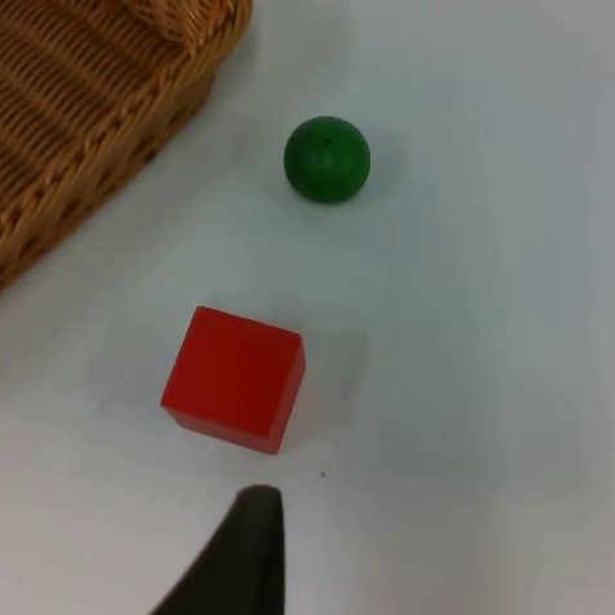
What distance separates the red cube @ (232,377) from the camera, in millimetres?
335 mm
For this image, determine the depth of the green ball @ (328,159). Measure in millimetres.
385 mm
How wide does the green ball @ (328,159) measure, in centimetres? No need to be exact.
4 cm
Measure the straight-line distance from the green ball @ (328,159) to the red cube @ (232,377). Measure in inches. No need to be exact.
5 in
